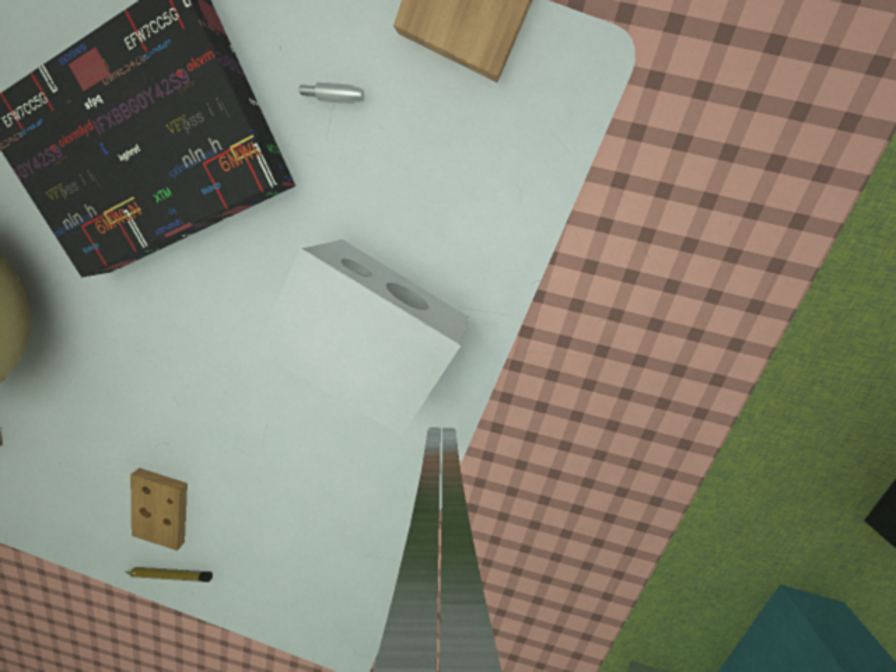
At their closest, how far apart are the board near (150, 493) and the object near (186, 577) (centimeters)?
3
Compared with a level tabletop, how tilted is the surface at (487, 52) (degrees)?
0
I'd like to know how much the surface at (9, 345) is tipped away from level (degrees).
71
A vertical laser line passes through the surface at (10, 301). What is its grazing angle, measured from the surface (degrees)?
27
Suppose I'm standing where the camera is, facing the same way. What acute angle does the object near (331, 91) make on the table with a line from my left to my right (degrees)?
5
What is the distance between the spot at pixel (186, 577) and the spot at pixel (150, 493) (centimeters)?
10
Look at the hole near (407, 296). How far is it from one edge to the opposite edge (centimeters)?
3
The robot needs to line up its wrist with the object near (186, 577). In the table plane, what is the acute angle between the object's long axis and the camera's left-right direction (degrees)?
4
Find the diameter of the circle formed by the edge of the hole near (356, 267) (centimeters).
2
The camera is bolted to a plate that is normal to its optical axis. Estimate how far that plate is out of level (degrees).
20
